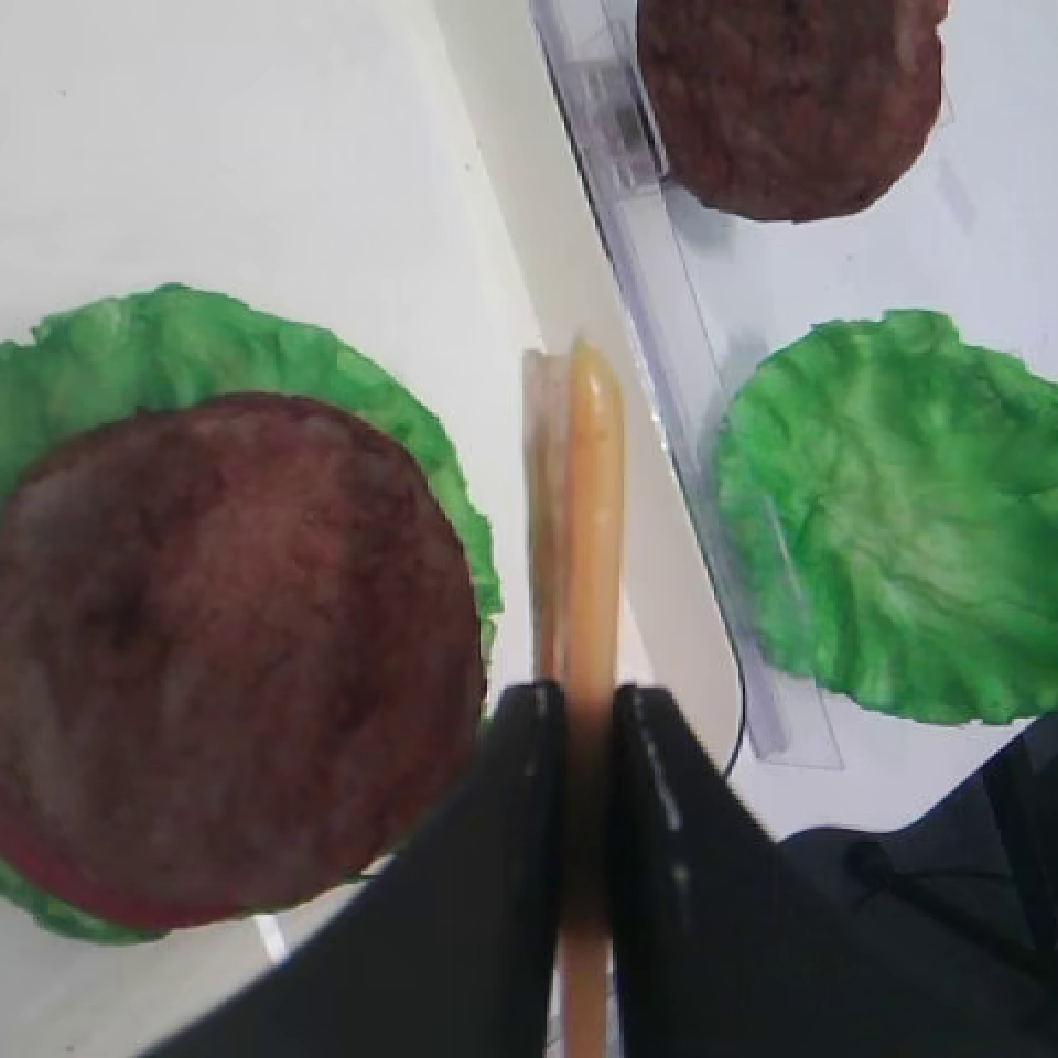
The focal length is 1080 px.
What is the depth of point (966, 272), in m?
0.407
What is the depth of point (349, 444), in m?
0.201
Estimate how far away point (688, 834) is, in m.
0.085
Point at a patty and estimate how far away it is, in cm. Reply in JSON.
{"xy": [221, 682], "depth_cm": 18.4}
